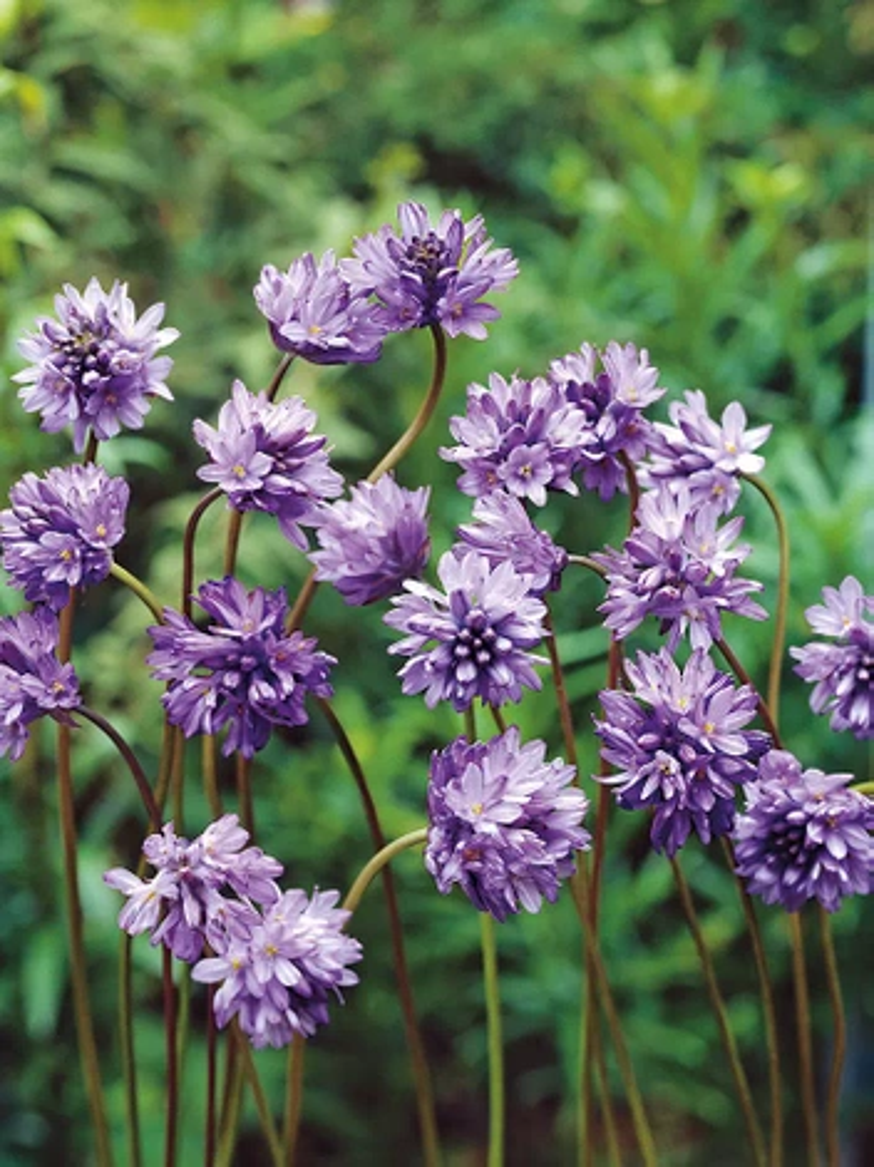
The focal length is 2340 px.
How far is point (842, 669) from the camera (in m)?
0.56
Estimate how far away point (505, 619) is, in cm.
51.5
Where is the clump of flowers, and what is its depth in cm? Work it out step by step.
Pixel: (681, 746)
Edge pixels: (664, 649), (684, 842)
Apparent span = √((684 − 664)² + (842 − 649)²) = 194 px
Real span ≈ 4.4 cm
Depth = focal length × real span ÷ apparent span = 2340 × 4.4 ÷ 194 = 53.1 cm
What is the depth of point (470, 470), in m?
0.55
